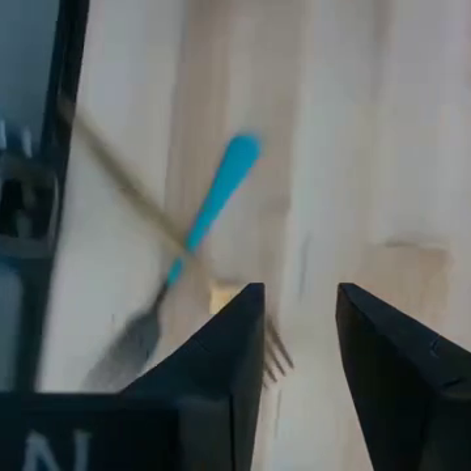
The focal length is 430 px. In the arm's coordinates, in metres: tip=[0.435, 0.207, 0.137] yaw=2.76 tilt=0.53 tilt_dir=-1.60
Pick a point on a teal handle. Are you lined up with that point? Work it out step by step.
Teal handle: pixel (241, 156)
Where the gripper would land: (336, 298)
Error right in the image ≈ -0.052 m
Error up in the image ≈ 0.082 m
Image right, in the arm's axes = (cos(yaw), sin(yaw)) = (cos(2.76), sin(2.76)) = (-0.928, 0.372)
Image up, in the arm's axes = (-sin(yaw), cos(yaw)) = (-0.372, -0.928)
Move = error right × image right + error up × image up = -0.052 × (-0.928, 0.372) + 0.082 × (-0.372, -0.928) = (0.018, -0.095) m
New position = tip + move = (0.435, 0.207) + (0.018, -0.095) = (0.453, 0.112) m
Distance to move = √(0.018² + (-0.095)²) = 0.097 m
Lined up (within 0.02 m)? 0.097 ≥ 0.02, so no
